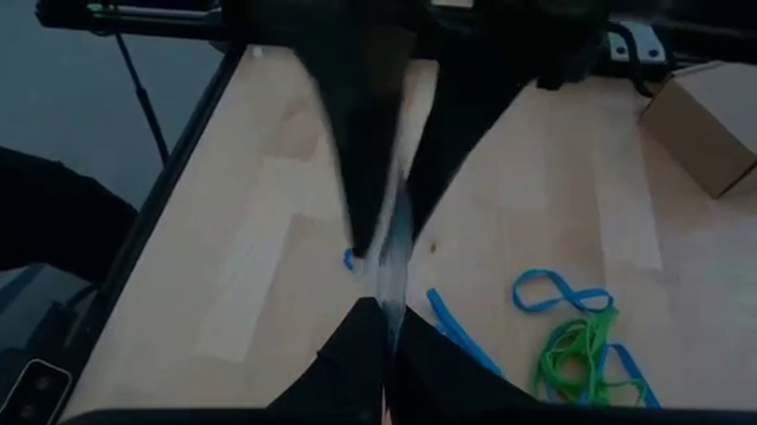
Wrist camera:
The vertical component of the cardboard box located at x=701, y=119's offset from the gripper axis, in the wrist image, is 0.027 meters up.
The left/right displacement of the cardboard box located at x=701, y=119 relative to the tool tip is 0.294 meters to the right.
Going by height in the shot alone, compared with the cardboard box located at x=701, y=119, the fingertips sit lower.
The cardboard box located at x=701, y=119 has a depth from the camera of 0.361 meters.
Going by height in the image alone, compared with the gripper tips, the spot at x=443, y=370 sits lower.
